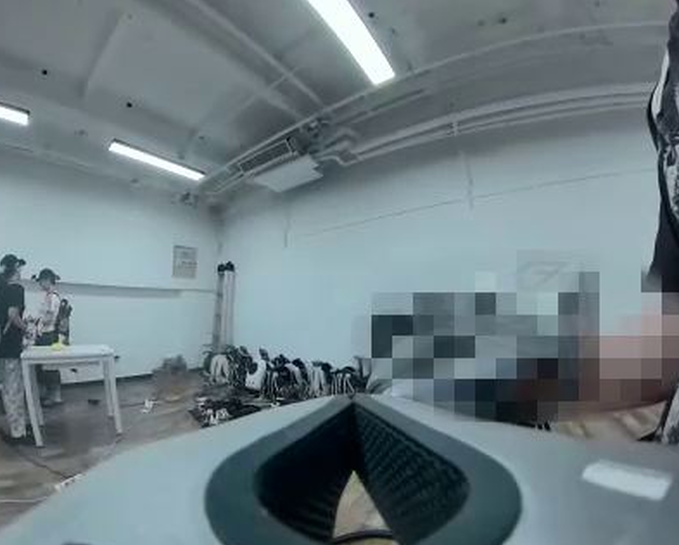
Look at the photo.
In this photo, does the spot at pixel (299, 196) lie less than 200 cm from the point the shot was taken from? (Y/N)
N
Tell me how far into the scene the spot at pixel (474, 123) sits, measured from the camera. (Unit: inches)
85.3 in
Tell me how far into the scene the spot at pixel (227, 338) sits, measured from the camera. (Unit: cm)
442.2 cm
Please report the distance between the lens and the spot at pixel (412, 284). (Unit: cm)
284.0 cm
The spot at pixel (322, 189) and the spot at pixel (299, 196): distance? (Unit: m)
0.428 m
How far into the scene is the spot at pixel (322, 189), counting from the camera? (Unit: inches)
144.8 in
